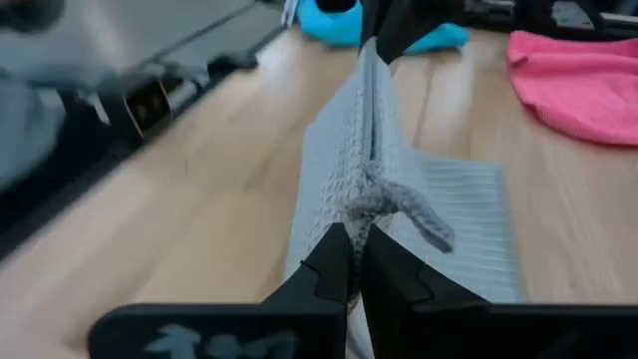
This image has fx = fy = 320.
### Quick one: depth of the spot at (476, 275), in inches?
I'd estimate 8.1 in.

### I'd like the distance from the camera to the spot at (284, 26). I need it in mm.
Its depth is about 505 mm.

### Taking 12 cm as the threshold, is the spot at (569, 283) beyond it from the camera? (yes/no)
Yes

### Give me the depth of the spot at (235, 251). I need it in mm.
Its depth is about 214 mm.

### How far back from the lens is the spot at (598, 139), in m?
It's 0.303 m away.

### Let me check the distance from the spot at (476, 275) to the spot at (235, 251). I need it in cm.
Looks like 15.6 cm.

